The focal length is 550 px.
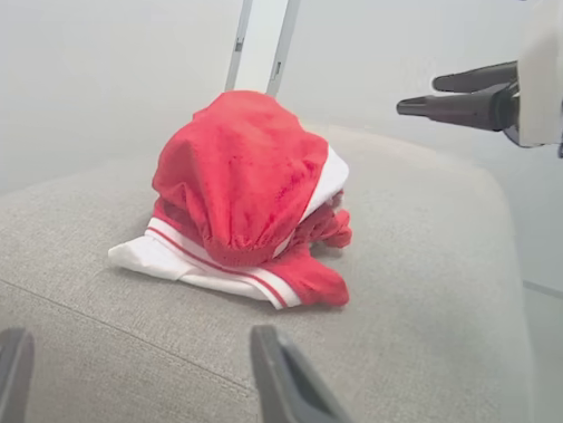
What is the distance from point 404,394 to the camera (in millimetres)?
366

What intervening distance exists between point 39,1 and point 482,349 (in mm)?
779

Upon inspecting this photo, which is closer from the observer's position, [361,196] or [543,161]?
[361,196]

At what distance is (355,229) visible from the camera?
0.59 metres

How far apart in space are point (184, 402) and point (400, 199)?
46.1cm

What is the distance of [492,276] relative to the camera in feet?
1.93

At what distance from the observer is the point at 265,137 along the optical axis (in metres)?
0.44

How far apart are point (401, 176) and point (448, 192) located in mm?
67

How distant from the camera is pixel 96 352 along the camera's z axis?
36.6 cm

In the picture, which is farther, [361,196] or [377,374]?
[361,196]

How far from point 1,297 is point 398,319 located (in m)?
0.30

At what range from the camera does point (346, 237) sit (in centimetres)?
51.7

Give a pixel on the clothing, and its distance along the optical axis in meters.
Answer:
[240,181], 0.411 meters

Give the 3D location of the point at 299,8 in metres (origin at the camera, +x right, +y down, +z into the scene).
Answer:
(0.035, -0.484, 1.402)

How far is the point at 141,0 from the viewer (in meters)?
1.09

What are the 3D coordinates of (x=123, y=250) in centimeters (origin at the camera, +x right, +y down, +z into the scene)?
(-11.9, 2.9, 40.4)

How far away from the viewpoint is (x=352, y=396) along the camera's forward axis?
1.174 feet

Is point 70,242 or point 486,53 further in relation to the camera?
point 486,53
